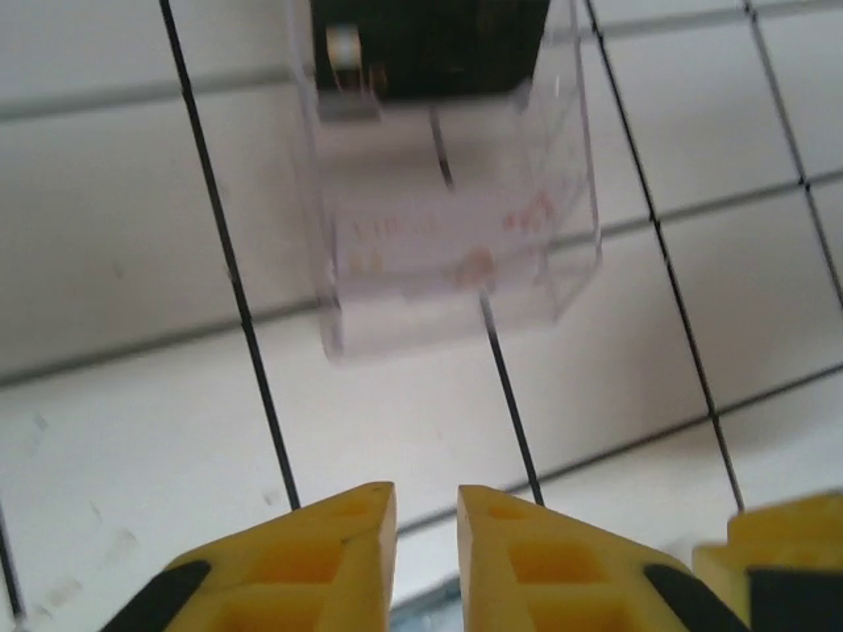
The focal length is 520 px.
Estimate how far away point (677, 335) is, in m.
0.254
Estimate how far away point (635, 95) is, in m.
0.263
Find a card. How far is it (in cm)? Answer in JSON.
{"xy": [428, 45], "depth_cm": 18.1}
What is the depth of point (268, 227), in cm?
21.5
